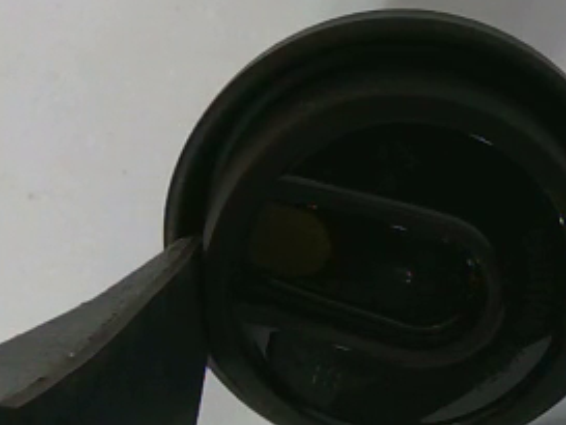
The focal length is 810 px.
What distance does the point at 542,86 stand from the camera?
0.141m

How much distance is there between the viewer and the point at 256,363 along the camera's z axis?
0.508 feet

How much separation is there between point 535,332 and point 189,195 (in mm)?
70

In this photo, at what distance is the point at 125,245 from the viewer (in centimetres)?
29.7

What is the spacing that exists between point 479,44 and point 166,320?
0.234ft

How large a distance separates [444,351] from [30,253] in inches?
7.70

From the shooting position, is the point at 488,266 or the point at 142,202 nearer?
the point at 488,266

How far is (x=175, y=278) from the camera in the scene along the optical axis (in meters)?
0.127

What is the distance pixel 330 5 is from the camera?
257 millimetres

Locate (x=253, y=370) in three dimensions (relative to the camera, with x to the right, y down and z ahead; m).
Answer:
(-0.005, 0.029, 0.155)

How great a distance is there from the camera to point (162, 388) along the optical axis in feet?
0.397

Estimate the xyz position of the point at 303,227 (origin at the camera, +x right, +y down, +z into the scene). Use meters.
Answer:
(0.004, 0.003, 0.150)

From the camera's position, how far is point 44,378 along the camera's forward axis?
0.090 metres

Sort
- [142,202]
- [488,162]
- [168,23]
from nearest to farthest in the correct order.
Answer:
1. [488,162]
2. [168,23]
3. [142,202]

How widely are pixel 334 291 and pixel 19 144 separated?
0.174m

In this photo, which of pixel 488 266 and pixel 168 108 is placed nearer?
pixel 488 266

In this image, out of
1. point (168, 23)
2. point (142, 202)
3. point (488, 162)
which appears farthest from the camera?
point (142, 202)

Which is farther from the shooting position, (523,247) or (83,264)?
(83,264)

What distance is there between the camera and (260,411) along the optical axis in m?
0.159

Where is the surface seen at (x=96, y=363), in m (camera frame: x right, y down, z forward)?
(-0.021, 0.017, 0.097)

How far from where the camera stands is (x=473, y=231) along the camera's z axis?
0.469 feet

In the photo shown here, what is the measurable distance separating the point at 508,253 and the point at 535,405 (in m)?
0.033

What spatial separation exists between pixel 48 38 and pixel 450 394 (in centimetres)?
18.8
